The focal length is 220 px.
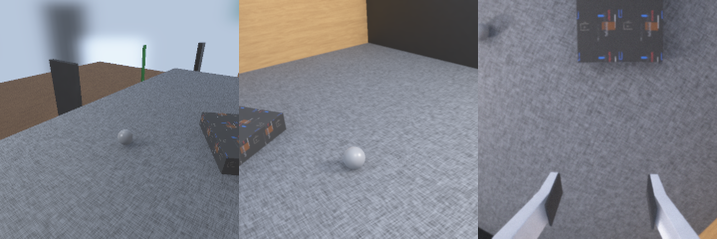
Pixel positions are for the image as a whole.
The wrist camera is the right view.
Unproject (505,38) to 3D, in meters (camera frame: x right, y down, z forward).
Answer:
(-0.206, -0.176, 0.431)

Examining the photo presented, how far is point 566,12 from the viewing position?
40.3 cm

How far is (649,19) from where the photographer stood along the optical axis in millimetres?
352

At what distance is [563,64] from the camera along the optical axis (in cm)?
44.1

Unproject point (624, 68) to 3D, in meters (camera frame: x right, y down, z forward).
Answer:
(0.054, -0.105, 0.434)

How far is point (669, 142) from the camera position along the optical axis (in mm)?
483

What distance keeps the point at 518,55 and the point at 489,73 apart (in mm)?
91

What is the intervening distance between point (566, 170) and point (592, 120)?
0.501 ft

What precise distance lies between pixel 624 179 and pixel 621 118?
161mm

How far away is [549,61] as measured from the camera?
0.441 meters

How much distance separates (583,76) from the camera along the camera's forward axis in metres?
0.447

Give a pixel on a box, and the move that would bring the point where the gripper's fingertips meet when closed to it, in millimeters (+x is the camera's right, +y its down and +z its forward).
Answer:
(620, 30), offset (35, -205, 216)

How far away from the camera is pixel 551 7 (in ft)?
1.316

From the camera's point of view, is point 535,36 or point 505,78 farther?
point 505,78

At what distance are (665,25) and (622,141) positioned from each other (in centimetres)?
27.0

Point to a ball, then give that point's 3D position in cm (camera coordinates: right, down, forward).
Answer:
(479, 32), at (-25.3, -18.2, 39.1)

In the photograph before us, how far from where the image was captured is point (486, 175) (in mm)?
568
